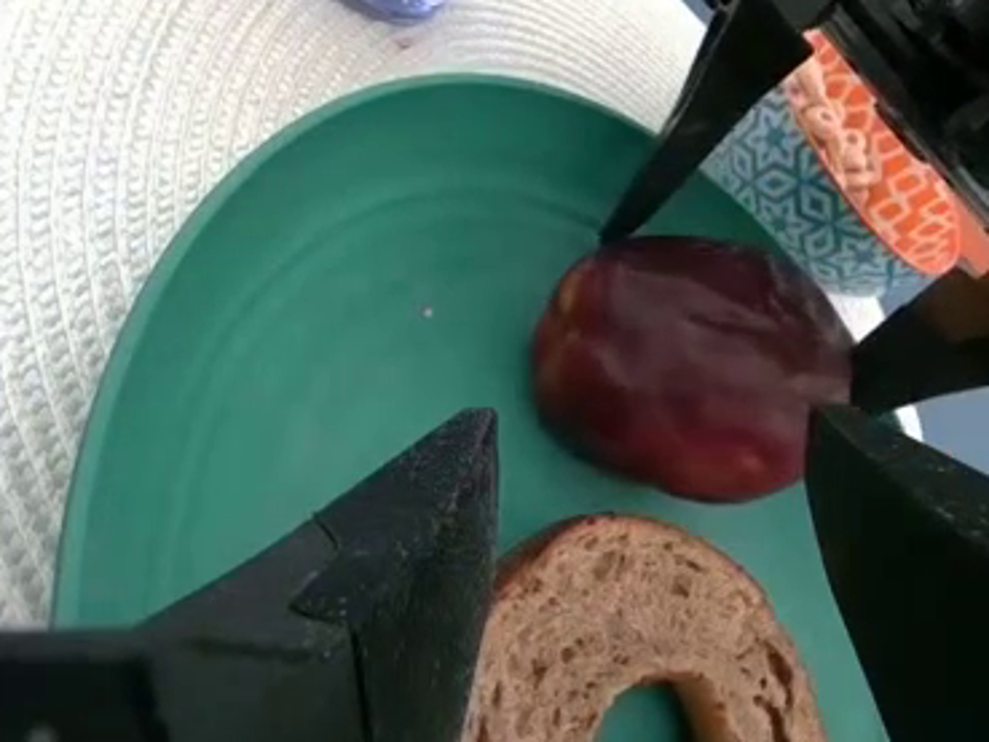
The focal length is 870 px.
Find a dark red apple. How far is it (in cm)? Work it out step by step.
Pixel: (687, 368)
Edges: (646, 482), (736, 244)
Span in the image = √((736 - 646)² + (482 - 244)²) = 254 px
Physical span ≈ 6.5 cm
Depth = focal length × physical span / span in the image = 870 × 6.5 / 254 = 22.3 cm
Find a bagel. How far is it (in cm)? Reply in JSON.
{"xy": [633, 644], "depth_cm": 18.8}
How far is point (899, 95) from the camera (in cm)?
20.4
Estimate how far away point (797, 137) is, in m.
0.29
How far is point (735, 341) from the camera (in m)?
0.21
